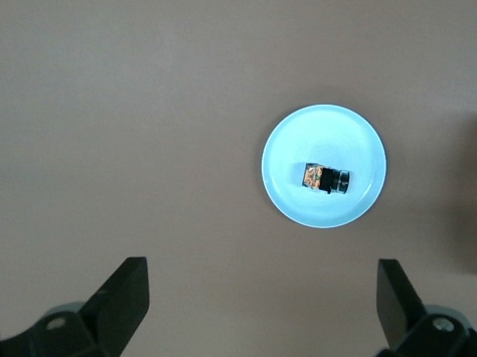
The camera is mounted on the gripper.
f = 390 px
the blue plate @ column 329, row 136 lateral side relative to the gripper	right
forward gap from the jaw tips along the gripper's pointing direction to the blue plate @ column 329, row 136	17.1in
